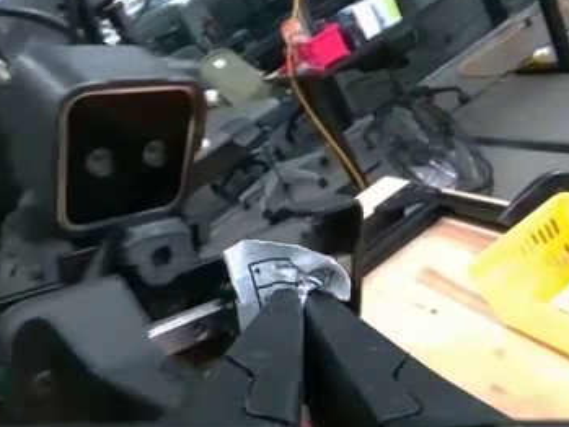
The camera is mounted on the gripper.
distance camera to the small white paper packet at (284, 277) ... 0.11m
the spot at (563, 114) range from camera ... 2.68m
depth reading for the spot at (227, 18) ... 3.63m
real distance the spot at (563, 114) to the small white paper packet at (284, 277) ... 2.95m
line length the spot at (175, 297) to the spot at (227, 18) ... 3.75m
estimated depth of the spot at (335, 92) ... 3.23m
